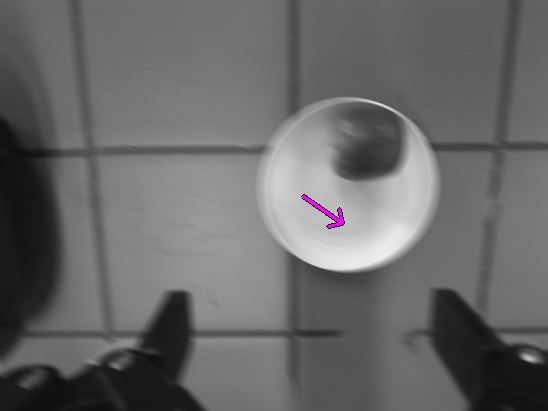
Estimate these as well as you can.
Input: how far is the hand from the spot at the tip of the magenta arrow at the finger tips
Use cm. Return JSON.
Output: {"result_cm": 32.3}
